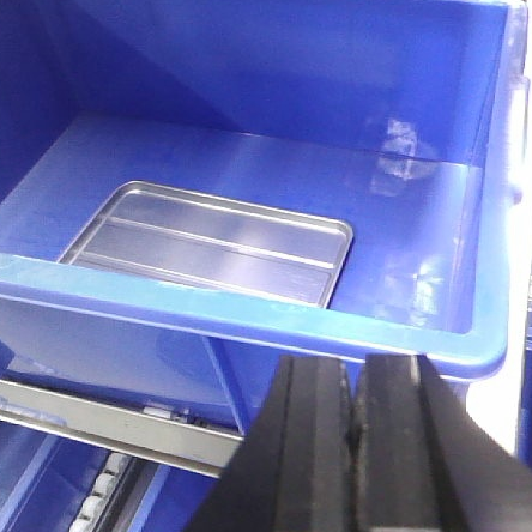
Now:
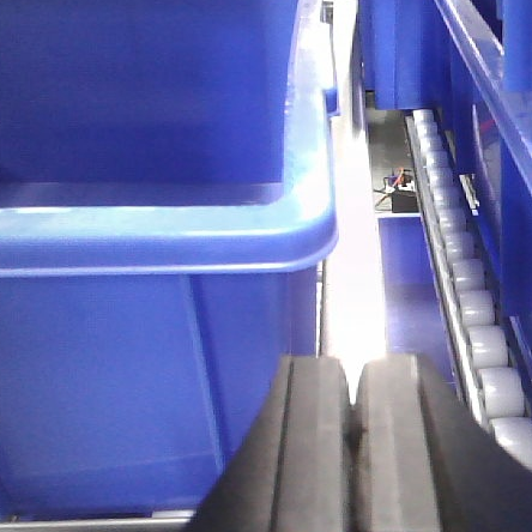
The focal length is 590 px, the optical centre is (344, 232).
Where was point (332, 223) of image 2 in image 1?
[503, 356]
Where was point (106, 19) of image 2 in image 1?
[329, 16]
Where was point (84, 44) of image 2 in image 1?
[308, 34]
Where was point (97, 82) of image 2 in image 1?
[314, 64]
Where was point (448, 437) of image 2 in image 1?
on the gripper
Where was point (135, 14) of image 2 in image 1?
[355, 14]
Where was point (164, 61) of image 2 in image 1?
[372, 55]
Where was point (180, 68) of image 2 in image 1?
[385, 62]
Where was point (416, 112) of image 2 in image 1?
out of view
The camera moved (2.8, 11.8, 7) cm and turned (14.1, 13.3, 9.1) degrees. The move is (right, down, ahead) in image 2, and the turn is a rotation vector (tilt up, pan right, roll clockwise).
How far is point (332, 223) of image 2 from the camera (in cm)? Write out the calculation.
In image 1: (503, 356)
Lens distortion: small
With the camera's turn undone = (503, 356) rotated by (-14.1, -13.3, -9.1) degrees = (399, 493)
Disparity in y = 493 − 223 = 270 px
Pixels from centre = 493 − 232 = 261 px
Depth = (focal length × move down − pixels from centre × move ahead) ÷ disparity = (590 × 11.8 − 261 × 7) ÷ 270 = (6962 − 1827) ÷ 270 = 5135 ÷ 270 = 19.0 cm
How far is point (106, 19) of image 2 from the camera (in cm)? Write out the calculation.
In image 1: (329, 16)
Lens distortion: small
With the camera's turn undone = (329, 16) rotated by (-14.1, -13.3, -9.1) degrees = (171, 181)
Disparity in y = 181 − 19 = 162 px
Pixels from centre = 181 − 232 = -51 px
Depth = (focal length × move down − pixels from centre × move ahead) ÷ disparity = (590 × 11.8 − (-51) × 7) ÷ 162 = (6962 − (-357)) ÷ 162 = 7319 ÷ 162 = 45.2 cm
